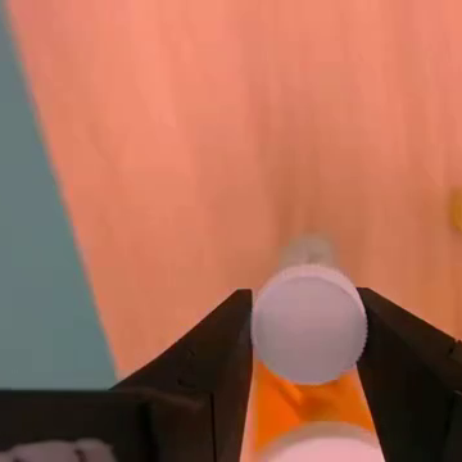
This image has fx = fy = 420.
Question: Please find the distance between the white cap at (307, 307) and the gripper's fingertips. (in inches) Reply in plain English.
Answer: Around 1.0 in to the white cap at (307, 307).

